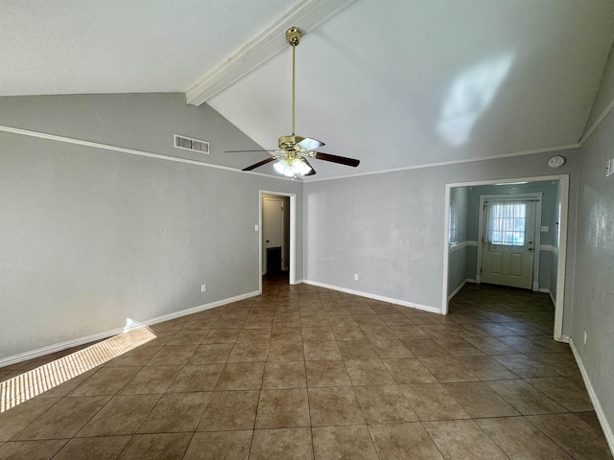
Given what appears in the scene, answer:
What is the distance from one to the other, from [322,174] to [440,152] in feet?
7.33

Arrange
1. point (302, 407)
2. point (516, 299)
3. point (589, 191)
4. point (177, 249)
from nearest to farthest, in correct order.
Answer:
point (302, 407)
point (589, 191)
point (177, 249)
point (516, 299)

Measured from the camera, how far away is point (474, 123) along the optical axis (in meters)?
2.83

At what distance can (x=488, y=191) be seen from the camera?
549cm

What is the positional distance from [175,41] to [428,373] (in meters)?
3.91

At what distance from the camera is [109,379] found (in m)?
2.22

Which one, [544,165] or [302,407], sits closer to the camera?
[302,407]

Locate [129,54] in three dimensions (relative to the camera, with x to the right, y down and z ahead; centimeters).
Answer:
(-161, -160, 216)

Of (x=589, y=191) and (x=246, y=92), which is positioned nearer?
(x=589, y=191)

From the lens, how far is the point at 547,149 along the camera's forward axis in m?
2.94

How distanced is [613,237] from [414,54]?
208 centimetres

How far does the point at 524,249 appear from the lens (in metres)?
5.17

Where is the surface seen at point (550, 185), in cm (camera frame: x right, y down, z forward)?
(495, -91, 485)

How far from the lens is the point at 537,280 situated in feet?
16.4

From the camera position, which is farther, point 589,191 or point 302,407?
point 589,191

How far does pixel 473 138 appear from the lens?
3092mm

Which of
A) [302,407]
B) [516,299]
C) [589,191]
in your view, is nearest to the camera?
[302,407]

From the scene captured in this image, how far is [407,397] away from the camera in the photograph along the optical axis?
2.00 meters

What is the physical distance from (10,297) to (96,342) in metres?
0.95

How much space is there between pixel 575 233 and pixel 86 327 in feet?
19.4

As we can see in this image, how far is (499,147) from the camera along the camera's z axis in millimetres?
3125

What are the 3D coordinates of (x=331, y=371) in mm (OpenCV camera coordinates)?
(242, 1399, 2355)

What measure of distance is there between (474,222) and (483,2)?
5170mm
